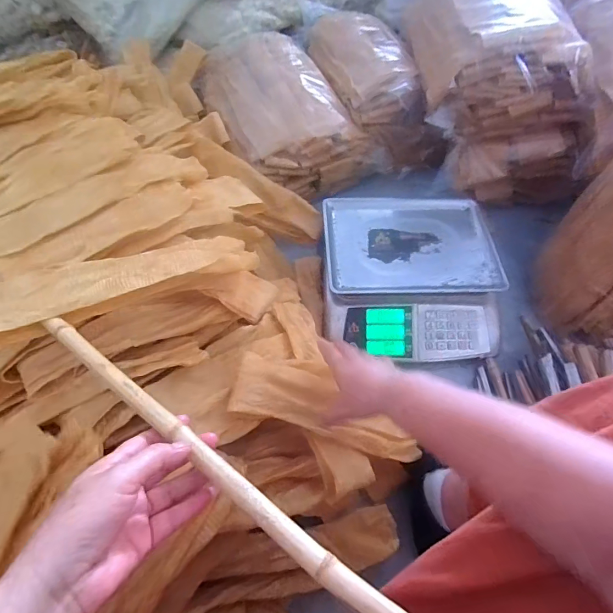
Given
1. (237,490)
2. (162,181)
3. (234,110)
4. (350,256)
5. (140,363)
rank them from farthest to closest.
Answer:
(234,110) > (350,256) > (162,181) > (140,363) > (237,490)

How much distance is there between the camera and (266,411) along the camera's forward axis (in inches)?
19.98

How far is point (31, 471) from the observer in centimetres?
41.7

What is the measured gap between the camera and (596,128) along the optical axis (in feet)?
2.590

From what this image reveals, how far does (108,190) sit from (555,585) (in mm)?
657

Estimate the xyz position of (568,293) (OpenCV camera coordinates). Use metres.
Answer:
(0.507, -0.026, 0.778)

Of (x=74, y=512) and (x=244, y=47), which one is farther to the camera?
(x=244, y=47)

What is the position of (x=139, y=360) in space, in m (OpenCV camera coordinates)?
(-0.208, 0.067, 0.501)

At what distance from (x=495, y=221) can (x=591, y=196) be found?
0.851ft

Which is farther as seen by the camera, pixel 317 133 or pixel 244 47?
pixel 244 47

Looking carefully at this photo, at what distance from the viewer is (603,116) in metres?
0.776

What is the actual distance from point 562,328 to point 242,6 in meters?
1.083

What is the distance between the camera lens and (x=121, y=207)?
1.840ft

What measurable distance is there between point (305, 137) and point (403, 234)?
29.9 cm

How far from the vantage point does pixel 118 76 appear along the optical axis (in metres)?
0.926

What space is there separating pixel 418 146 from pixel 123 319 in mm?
854

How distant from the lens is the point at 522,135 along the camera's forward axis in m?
0.878

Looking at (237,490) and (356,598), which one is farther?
(237,490)

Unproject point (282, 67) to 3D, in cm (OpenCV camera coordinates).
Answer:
(-5.4, -53.2, 89.6)

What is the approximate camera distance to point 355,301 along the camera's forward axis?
0.765 metres

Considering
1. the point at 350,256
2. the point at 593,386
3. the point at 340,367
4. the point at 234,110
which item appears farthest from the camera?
the point at 234,110

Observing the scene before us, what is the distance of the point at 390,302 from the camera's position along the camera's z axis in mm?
771

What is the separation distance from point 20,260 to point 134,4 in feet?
3.186
